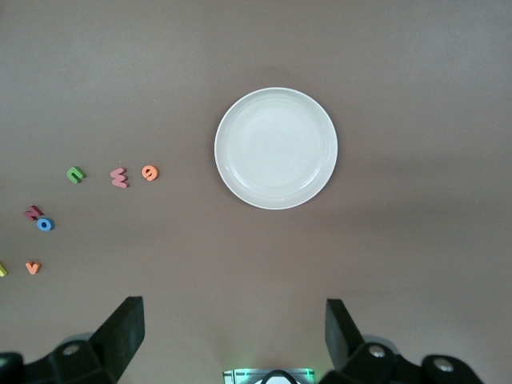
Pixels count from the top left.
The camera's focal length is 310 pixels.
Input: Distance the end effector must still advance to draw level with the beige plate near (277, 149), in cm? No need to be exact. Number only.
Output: 37
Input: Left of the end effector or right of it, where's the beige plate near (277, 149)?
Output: right
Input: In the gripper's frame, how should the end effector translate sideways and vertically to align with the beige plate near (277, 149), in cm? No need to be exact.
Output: 5 to the right and 9 up
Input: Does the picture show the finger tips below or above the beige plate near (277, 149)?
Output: below
